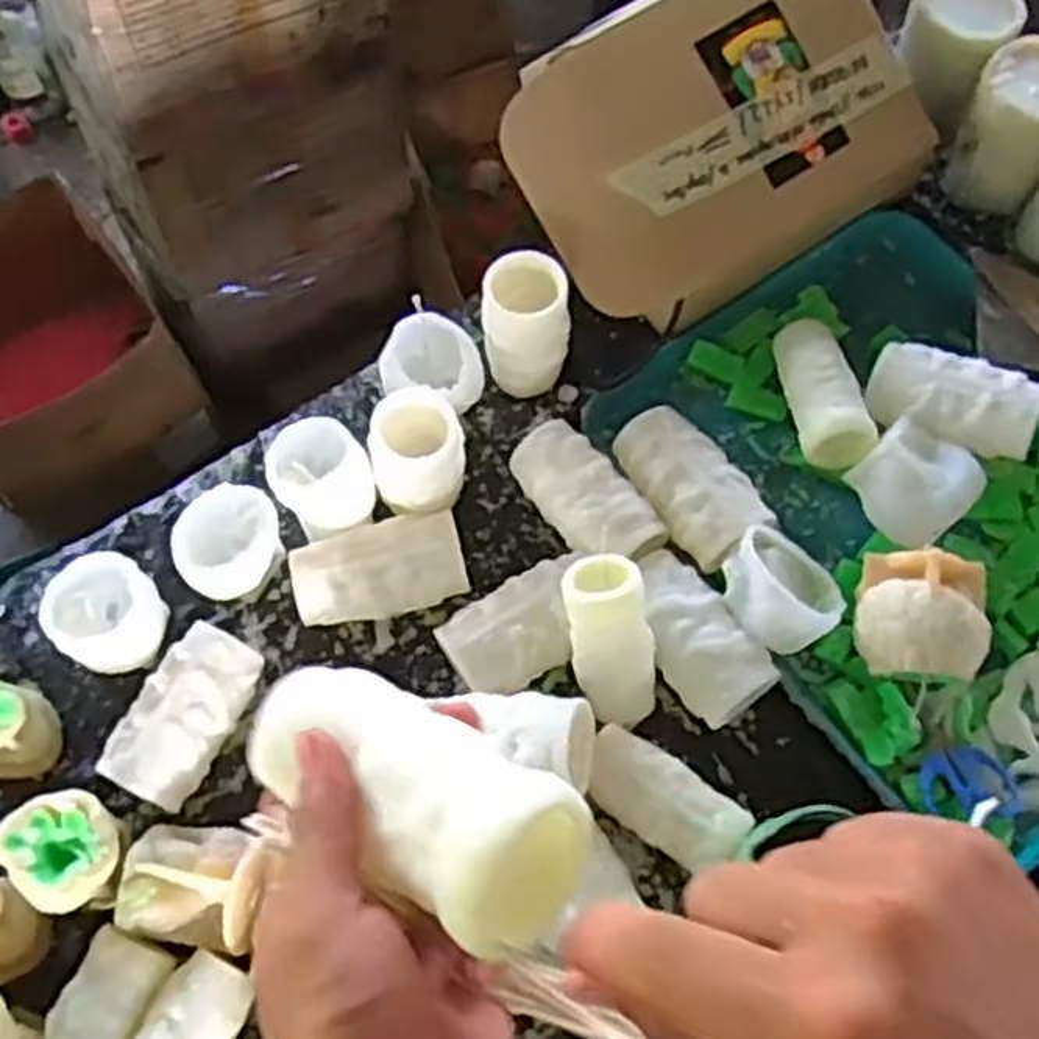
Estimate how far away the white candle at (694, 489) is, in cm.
77.1
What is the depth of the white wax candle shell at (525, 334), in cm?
78.7
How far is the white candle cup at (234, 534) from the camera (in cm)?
75.9
